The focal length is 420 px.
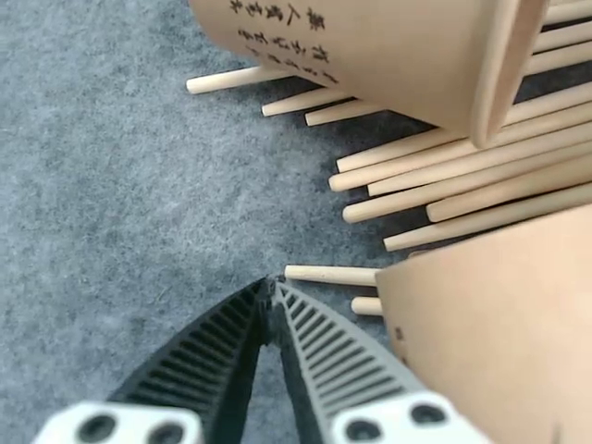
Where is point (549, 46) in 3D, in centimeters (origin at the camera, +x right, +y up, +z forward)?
(7.9, 5.4, 13.0)

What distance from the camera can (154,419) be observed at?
0.071 m

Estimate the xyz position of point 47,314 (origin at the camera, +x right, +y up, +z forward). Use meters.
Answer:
(-0.096, -0.036, 0.163)

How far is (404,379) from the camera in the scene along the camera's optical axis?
8.4 cm

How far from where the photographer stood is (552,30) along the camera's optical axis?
0.131m

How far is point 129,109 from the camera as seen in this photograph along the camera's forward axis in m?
0.169

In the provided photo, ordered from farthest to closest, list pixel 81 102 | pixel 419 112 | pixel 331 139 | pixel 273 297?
pixel 81 102
pixel 331 139
pixel 273 297
pixel 419 112

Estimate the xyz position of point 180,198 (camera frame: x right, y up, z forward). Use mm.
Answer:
(-43, 8, 157)

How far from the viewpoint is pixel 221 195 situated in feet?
0.504

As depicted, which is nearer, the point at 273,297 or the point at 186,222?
the point at 273,297

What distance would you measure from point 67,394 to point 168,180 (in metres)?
0.088

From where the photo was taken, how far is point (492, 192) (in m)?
0.130

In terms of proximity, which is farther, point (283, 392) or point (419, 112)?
point (283, 392)

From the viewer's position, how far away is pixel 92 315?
15.8 cm

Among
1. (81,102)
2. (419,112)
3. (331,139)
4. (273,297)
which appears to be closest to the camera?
(419,112)

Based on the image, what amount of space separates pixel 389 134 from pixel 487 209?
1.55 inches

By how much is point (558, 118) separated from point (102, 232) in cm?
16.3

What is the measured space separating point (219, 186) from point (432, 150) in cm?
7.5

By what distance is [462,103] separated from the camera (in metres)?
0.087

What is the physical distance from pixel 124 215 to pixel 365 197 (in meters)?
0.092

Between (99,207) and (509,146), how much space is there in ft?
0.488

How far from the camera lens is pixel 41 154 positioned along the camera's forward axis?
0.176 metres
